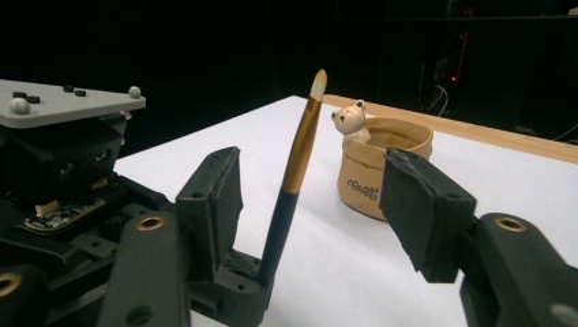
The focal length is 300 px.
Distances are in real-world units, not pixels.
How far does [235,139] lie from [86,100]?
1.125ft

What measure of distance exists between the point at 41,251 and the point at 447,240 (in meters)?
0.148

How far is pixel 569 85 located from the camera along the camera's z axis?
1.225m

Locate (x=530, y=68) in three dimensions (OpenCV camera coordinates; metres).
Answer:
(1.045, -0.408, 1.267)

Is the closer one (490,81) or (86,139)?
(86,139)

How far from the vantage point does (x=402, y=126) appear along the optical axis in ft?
0.941

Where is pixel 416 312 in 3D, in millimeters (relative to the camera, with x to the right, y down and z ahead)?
(86, 101, 199)

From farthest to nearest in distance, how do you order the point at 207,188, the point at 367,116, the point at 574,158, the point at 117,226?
the point at 367,116, the point at 574,158, the point at 117,226, the point at 207,188

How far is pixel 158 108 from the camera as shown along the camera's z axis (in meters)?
0.977

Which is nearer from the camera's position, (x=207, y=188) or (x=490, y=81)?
(x=207, y=188)

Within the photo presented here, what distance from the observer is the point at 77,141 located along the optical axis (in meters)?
0.131

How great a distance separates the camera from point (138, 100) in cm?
15.0

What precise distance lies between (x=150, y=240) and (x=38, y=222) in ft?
0.345

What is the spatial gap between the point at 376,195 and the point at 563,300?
0.217 metres

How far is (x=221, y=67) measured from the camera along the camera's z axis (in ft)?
3.648

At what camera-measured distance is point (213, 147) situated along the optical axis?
0.462 metres

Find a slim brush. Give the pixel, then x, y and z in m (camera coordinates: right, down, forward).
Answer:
[293,184], at (0.002, 0.008, 0.108)

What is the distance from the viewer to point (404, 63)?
140.6 cm
